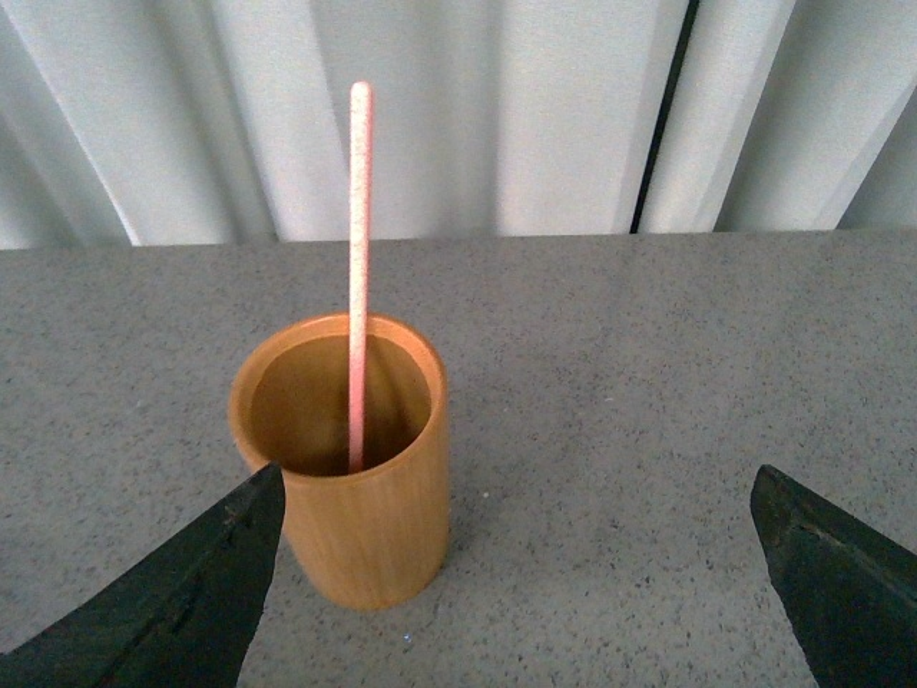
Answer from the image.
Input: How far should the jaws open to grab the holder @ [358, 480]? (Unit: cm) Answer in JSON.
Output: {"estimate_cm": 7.3}
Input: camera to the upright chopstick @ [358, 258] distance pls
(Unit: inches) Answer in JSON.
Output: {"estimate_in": 8.8}
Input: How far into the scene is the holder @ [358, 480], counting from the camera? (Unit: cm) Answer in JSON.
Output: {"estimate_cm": 18.5}
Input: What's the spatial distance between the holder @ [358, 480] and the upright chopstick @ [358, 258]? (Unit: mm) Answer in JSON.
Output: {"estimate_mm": 87}
